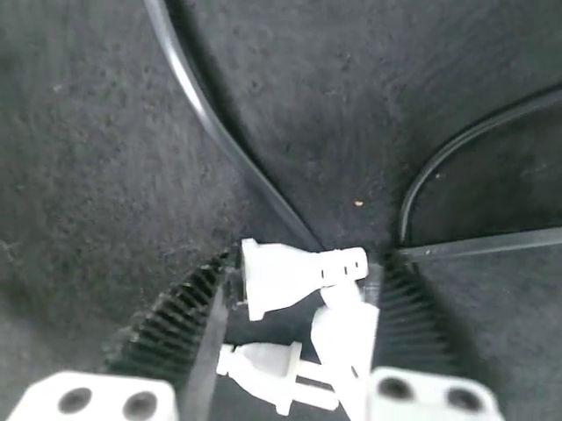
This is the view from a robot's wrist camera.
Given 5 cm, is the white plastic two-prong plug at (295, 277) nearer the camera than that? Yes or no? No
Which is further off, the surface at (369, 89) or the surface at (229, 366)? The surface at (229, 366) is farther.
How far is it from the white plastic two-prong plug at (295, 277) over to the surface at (159, 81)? About 6.5 cm.
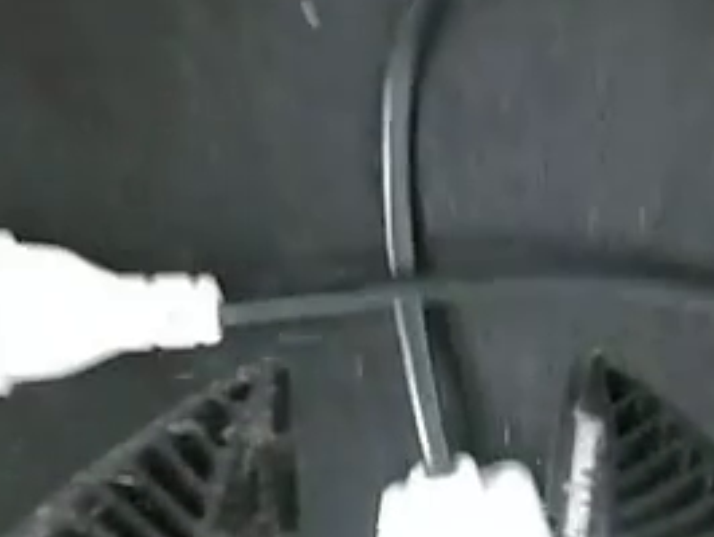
Given 12 cm, is the surface at (320, 275) nearer the camera than that? Yes or no? No
How far is it from the two-prong plug at (63, 315) over to the surface at (216, 237)? About 2.8 cm.
